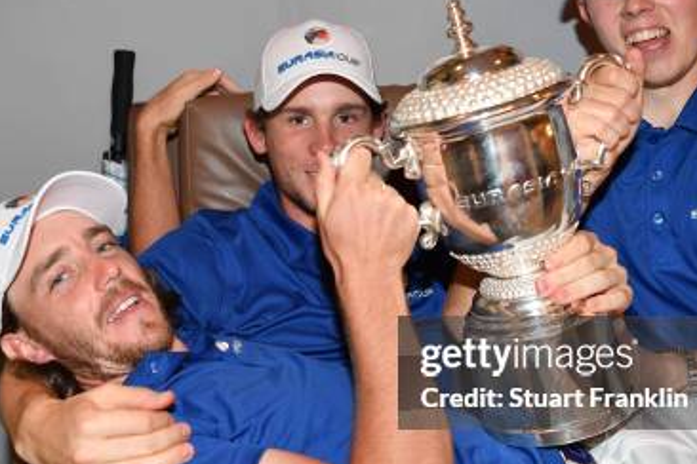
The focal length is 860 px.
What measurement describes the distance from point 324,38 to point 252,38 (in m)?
0.48

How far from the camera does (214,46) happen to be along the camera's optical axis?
7.08 ft

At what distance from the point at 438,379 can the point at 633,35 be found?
0.80 metres

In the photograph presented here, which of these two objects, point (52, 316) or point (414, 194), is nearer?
point (52, 316)

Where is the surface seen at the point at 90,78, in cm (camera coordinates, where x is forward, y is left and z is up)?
(216, 66, 39)

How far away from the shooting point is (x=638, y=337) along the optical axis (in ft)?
5.08

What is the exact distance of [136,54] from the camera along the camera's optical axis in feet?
7.01

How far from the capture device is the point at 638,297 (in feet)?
5.33

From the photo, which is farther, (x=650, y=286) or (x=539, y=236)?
(x=650, y=286)

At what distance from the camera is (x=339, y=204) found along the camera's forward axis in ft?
3.12

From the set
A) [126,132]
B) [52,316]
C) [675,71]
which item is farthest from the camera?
[126,132]

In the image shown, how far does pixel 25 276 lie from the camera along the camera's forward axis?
4.38ft

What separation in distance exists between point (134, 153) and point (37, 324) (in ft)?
1.89

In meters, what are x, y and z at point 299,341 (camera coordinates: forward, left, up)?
(1.70, 0.10, -0.22)

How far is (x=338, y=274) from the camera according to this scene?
3.24ft

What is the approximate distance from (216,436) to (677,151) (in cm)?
100

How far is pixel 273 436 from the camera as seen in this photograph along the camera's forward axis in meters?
1.21

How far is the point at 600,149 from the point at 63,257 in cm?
82

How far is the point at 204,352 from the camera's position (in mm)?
1384

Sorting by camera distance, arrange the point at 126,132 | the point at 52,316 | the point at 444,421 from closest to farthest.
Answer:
the point at 444,421, the point at 52,316, the point at 126,132

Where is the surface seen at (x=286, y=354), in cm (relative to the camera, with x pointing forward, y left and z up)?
(138, 10, -20)

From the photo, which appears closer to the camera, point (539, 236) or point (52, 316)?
point (539, 236)

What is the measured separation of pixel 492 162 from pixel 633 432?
1.95 feet
